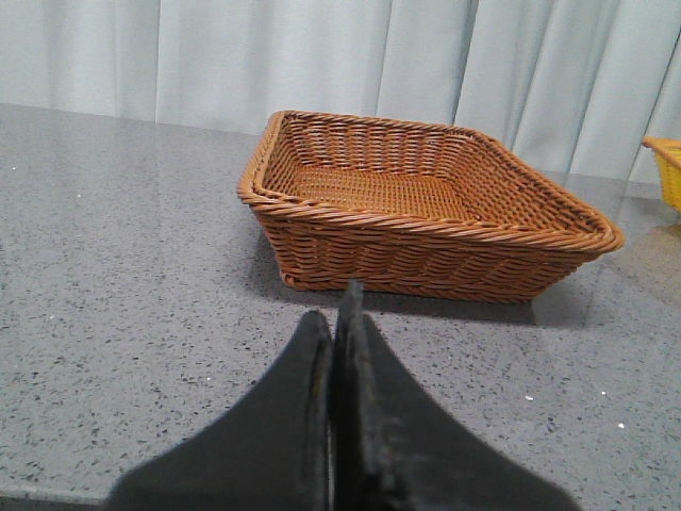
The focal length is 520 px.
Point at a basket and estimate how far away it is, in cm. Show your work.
Position in the image: (410, 233)
Edges: (239, 195), (616, 227)
Apparent span = √((616 − 239)² + (227 − 195)²) = 378 px
Actual span ≈ 23.6 cm
Distance from the camera = focal length × actual span ÷ apparent span = 520 × 23.6 ÷ 378 = 32.5 cm
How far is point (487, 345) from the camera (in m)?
0.31
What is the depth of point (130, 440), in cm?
21.0
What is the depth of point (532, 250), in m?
0.30
